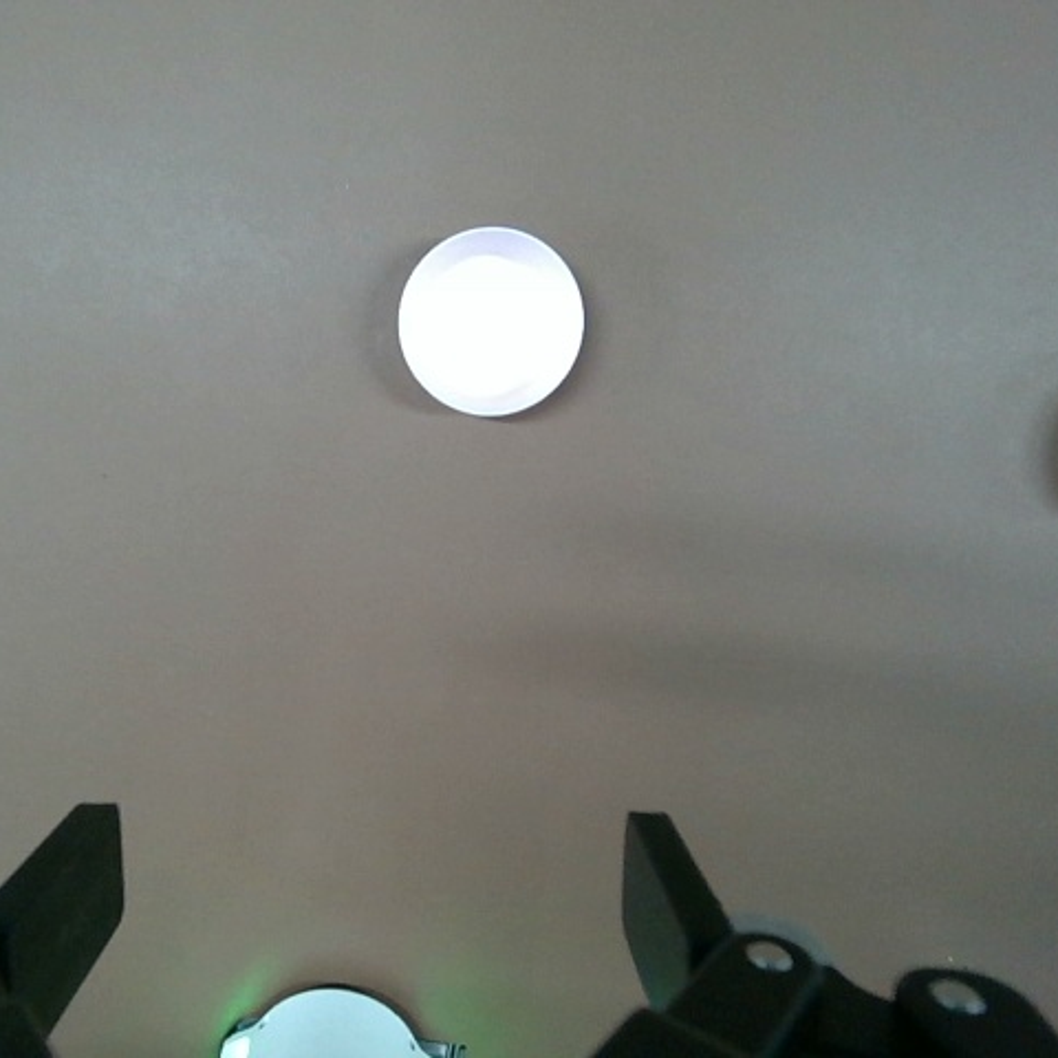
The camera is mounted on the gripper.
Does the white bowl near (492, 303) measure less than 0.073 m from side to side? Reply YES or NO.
NO

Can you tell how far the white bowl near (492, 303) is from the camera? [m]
0.581

